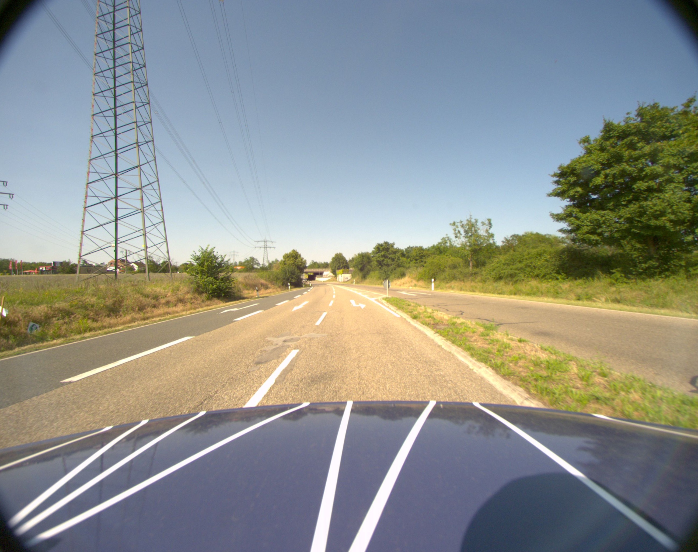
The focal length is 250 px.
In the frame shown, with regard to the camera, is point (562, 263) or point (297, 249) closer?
point (562, 263)

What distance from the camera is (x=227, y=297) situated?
2127 centimetres

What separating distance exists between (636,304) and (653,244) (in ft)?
11.3

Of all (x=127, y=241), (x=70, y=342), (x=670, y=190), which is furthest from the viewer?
(x=127, y=241)

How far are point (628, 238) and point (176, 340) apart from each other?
19.1m

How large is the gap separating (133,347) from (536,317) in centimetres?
1320

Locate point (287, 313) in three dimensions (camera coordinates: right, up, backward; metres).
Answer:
(-3.22, -1.77, -12.56)

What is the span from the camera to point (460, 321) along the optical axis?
880cm

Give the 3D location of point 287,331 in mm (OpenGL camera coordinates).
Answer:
(-2072, -1739, -8102)

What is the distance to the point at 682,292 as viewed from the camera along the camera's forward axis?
9.94 metres

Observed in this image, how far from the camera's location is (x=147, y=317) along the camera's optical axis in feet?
42.0

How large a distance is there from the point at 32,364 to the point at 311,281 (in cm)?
5811

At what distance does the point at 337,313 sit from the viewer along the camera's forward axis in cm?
1197

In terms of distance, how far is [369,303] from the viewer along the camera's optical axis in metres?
15.7

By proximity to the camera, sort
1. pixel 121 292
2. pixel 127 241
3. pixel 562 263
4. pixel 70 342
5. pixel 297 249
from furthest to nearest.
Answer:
pixel 297 249, pixel 127 241, pixel 562 263, pixel 121 292, pixel 70 342

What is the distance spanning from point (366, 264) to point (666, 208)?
5712 centimetres

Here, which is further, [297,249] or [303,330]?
[297,249]

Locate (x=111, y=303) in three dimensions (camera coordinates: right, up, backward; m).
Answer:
(-11.84, -1.22, -12.13)

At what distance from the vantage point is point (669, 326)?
7.16m

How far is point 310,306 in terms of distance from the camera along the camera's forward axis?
49.1ft

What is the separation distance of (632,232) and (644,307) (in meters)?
3.30

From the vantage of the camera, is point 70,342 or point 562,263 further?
point 562,263

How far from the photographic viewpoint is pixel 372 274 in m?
58.0
